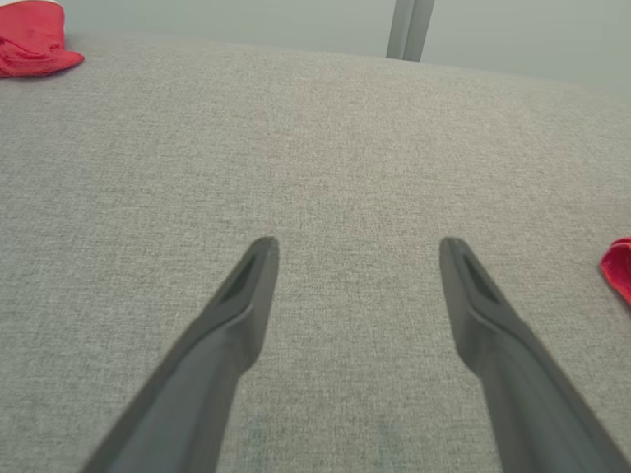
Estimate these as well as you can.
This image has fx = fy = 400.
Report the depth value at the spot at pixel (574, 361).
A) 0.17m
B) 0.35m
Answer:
A) 0.17m
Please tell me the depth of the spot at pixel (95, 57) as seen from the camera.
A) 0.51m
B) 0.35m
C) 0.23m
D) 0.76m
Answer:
B) 0.35m
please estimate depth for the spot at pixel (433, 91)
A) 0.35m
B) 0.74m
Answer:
A) 0.35m
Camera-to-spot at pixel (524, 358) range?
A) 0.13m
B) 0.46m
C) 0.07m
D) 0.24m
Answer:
C) 0.07m
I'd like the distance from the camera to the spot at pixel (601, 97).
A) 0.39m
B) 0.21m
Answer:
A) 0.39m
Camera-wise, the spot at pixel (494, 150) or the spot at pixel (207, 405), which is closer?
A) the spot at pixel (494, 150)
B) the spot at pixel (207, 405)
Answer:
B) the spot at pixel (207, 405)
